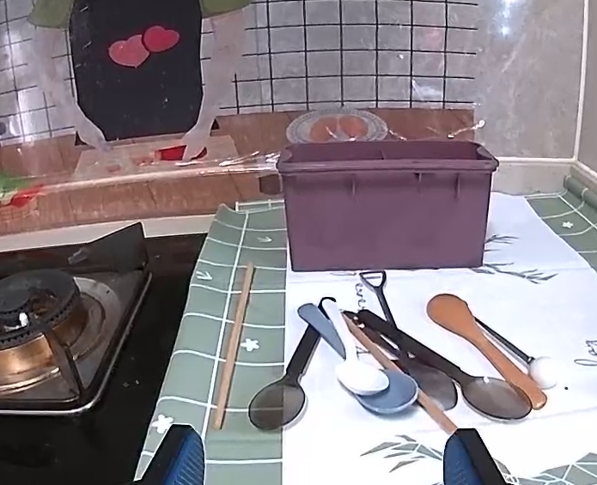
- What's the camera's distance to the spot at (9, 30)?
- 55.7 centimeters.
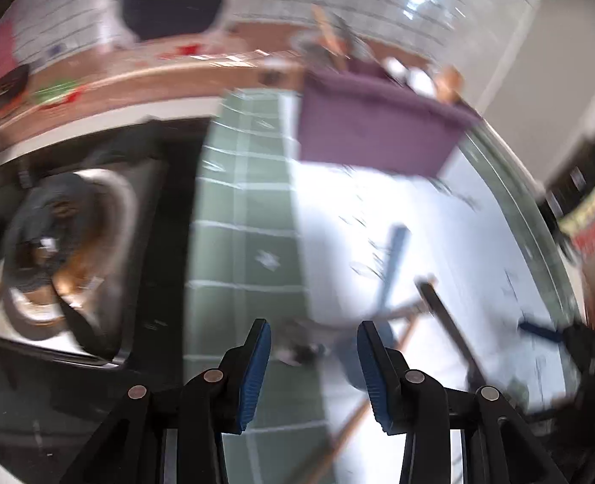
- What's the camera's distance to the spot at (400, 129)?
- 22.5 centimeters.
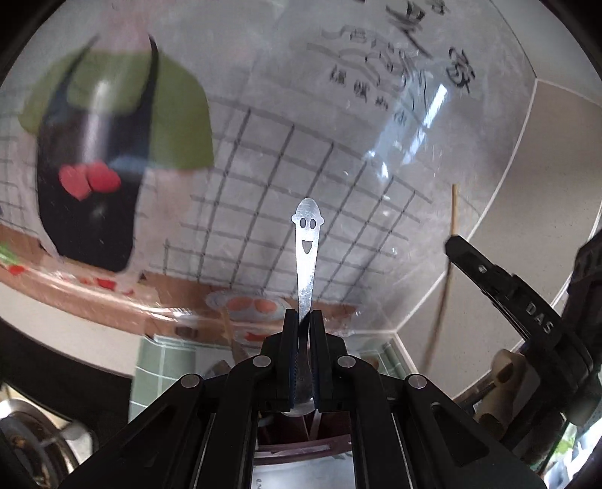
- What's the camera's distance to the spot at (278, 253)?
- 25.5 centimeters.
